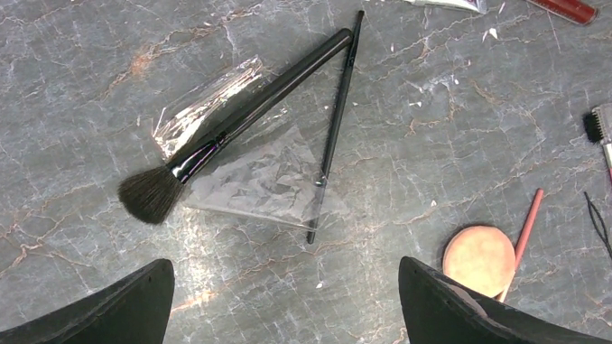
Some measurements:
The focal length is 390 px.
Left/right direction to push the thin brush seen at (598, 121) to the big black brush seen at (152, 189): left.
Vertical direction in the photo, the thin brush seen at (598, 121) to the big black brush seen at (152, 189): down.
